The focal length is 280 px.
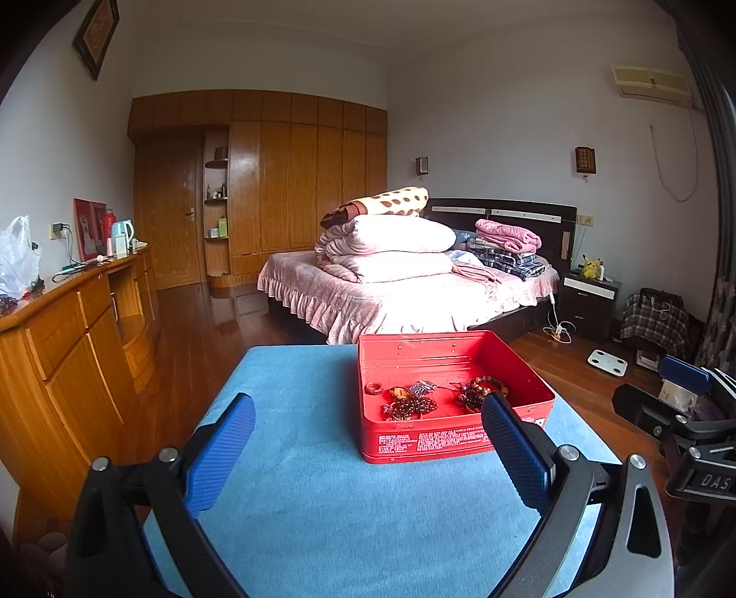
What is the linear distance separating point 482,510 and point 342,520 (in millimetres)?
141

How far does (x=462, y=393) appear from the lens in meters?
0.423

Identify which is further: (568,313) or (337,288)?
(568,313)

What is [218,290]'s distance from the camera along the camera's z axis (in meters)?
3.121

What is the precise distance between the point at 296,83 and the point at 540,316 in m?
3.904

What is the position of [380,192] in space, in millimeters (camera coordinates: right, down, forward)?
(178, -1792, 3919)

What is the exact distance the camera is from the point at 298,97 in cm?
282.0

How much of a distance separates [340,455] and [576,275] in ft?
7.295

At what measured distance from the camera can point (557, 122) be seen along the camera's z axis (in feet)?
5.696

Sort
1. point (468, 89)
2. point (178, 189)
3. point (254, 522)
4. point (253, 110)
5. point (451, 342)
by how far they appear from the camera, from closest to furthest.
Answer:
point (254, 522) → point (451, 342) → point (468, 89) → point (253, 110) → point (178, 189)

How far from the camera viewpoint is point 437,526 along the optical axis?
209 mm

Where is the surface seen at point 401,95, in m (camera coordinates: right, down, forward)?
(0.492, -3.184, 3.213)

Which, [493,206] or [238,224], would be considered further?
[238,224]

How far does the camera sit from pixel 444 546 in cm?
18.6

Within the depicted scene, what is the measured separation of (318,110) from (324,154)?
0.674 m

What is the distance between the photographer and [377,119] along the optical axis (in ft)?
11.513

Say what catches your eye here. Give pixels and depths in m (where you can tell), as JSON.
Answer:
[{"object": "blue table", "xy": [322, 529], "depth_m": 0.208}, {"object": "red tin", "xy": [453, 442], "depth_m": 0.289}, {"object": "ring", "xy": [373, 389]}]

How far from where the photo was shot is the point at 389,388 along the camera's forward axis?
17.46 inches
